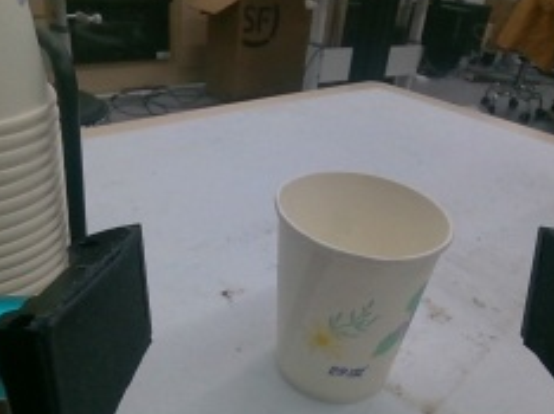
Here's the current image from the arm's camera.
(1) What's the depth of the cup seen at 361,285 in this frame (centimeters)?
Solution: The depth is 18 cm.
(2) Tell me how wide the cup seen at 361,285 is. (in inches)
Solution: Roughly 2 in.
